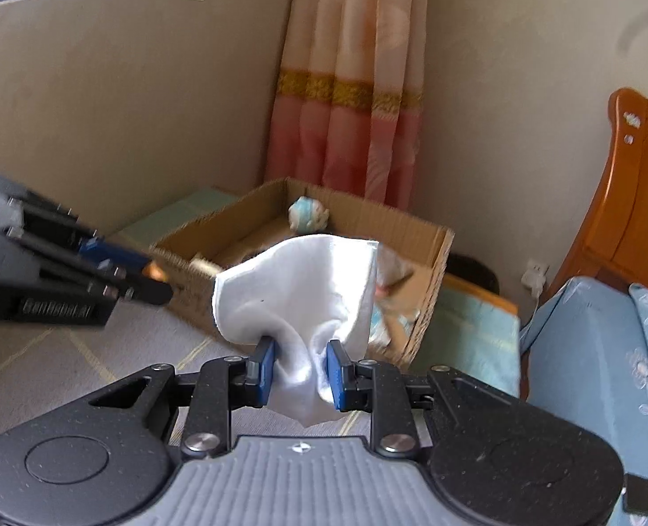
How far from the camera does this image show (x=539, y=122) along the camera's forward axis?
80.4cm

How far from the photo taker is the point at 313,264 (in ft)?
0.430

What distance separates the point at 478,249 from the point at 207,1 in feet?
3.559

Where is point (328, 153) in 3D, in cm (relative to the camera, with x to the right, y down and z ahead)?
(1.1, -24.7, 72.3)

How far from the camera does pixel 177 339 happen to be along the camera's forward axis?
298mm

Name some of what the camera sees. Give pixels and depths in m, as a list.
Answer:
- white cloth [308,303]: 0.131 m

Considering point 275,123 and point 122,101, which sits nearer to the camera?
point 122,101

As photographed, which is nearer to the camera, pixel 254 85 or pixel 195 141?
pixel 195 141

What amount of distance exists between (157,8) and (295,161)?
18.89 inches

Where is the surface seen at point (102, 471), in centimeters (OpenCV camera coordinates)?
(-3.7, 3.5, 3.8)

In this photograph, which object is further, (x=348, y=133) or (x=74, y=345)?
(x=348, y=133)

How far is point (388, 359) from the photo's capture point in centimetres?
21.8

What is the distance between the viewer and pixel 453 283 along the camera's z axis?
43.9cm

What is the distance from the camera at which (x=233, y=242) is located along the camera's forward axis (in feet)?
1.351

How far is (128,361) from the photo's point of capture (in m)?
0.263

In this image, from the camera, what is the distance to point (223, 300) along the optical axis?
0.126 metres

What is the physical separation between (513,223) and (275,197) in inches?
35.28

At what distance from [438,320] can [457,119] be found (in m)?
0.811
